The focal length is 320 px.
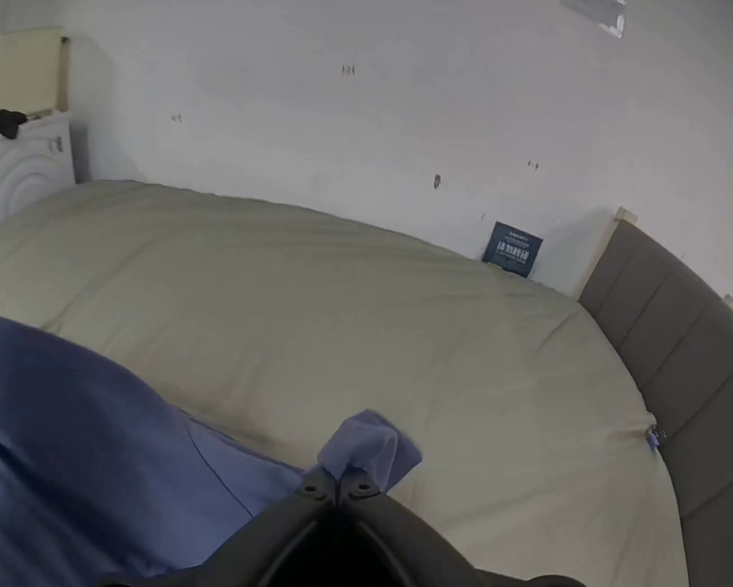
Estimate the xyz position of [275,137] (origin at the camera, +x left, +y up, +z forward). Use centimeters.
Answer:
(29.2, 53.1, 96.3)

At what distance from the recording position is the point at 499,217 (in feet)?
3.167

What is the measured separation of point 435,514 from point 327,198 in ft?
3.165

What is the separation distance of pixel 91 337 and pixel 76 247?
1.278 feet

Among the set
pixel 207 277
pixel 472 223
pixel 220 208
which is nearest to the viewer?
pixel 207 277

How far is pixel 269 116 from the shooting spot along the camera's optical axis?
92.9cm

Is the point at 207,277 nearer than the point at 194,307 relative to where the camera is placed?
No

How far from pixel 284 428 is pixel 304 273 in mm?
358

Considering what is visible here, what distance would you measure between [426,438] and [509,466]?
4.83 inches

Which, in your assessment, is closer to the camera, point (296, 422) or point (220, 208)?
point (296, 422)

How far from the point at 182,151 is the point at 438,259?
1023 mm

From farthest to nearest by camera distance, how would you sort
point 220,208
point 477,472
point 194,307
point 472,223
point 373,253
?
point 472,223, point 220,208, point 373,253, point 194,307, point 477,472

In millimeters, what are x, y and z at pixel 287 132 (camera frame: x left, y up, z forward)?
(249, 537, 952)

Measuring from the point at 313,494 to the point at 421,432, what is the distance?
1.079 feet

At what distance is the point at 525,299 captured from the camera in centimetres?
77.3

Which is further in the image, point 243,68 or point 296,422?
point 243,68

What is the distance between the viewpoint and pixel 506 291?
0.795 metres

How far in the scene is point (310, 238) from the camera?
2.588ft

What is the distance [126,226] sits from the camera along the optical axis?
2.232 feet

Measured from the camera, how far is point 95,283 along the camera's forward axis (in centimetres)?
46.7

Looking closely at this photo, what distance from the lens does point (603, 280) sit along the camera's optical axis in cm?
79.5

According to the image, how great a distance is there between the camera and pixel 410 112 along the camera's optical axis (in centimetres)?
86.5

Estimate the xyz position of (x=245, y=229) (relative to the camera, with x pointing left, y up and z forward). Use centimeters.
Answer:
(30.4, 16.9, 76.2)
